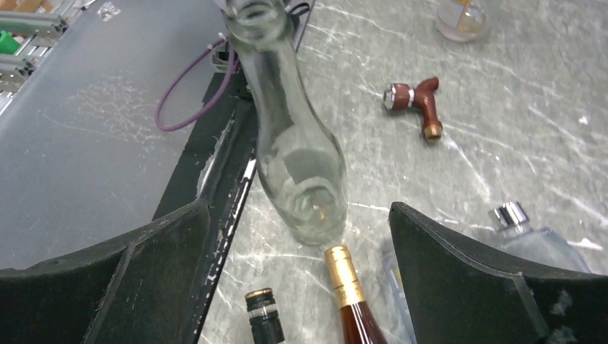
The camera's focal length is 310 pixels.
The actual length of the gold cap near <338, 261> is close to 6.0 centimetres.
To grasp the gold cap near <338, 261>, the gripper must open about 2.7 centimetres.
When the brown tap near <404, 97> and the gold cap near <338, 261> are compared by distance to the camera, the closer is the gold cap.
